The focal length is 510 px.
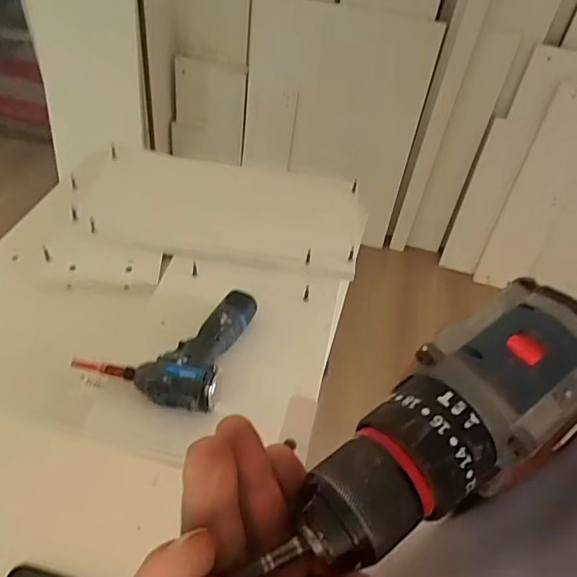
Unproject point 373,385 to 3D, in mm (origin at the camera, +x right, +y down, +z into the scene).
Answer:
(374, 429, 2237)

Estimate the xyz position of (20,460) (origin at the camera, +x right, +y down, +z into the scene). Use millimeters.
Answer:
(-224, 144, 423)

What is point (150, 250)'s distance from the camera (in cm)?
86.7

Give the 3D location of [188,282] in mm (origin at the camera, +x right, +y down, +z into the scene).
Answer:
(-168, -9, 844)

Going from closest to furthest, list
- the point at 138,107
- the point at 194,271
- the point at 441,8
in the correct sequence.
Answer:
the point at 194,271 < the point at 441,8 < the point at 138,107

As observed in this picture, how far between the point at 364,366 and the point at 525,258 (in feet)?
2.626

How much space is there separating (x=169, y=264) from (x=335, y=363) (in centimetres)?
142.0

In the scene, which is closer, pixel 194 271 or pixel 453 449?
pixel 453 449

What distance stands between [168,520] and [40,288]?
545 mm

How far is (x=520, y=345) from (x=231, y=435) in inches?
4.80

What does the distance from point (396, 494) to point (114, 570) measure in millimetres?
295

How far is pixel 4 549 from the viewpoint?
1.262ft

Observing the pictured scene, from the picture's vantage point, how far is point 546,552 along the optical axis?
0.773 feet

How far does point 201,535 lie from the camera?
163 millimetres

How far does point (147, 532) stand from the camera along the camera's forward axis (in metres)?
0.397

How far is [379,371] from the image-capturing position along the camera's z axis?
87.99 inches

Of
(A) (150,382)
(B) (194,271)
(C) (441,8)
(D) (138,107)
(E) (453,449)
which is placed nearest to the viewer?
(E) (453,449)

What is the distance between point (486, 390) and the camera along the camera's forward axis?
0.194m

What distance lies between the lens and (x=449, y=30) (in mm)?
1270

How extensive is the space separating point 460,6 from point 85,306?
111.2 centimetres

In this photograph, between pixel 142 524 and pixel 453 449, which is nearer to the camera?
pixel 453 449

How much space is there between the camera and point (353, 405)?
223.5cm

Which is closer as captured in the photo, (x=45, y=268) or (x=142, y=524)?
(x=142, y=524)
